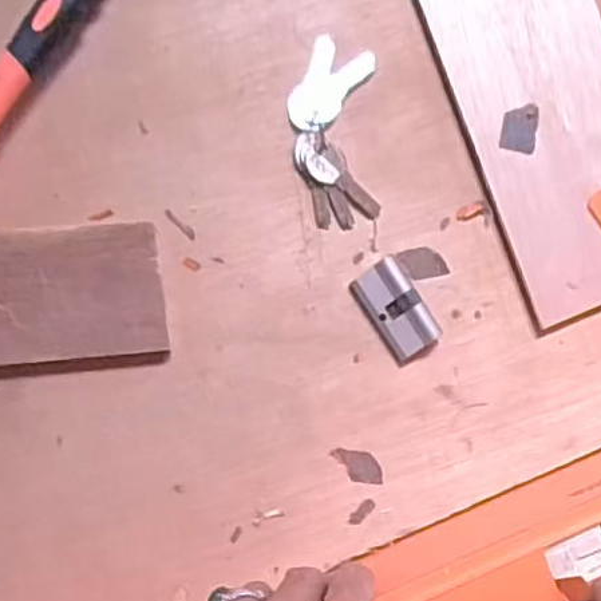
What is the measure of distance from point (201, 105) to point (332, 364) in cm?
17.6

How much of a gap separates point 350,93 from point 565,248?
16.9 cm

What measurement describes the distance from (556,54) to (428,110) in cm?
9.1

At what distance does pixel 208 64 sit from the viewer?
1.638 feet

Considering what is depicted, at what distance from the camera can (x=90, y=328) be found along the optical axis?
0.455m

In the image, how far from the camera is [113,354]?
1.503 ft

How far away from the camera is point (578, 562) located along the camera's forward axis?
336 millimetres

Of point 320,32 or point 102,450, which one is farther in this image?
point 320,32

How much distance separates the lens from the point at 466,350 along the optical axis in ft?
1.627

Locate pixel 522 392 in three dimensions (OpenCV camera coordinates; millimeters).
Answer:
(147, 61, 495)

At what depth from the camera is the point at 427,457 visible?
481 mm

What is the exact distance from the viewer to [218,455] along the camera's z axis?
1.529 feet

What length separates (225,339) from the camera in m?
0.477

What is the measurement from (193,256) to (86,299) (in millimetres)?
69

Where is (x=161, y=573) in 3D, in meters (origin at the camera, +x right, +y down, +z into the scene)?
(-0.085, 0.165, 0.442)

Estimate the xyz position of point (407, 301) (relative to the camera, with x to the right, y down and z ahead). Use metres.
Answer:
(0.067, 0.003, 0.481)

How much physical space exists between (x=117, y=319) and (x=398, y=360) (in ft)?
0.573

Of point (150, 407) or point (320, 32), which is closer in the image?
point (150, 407)

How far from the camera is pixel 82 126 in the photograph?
1.570ft

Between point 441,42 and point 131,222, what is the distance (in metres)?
0.225
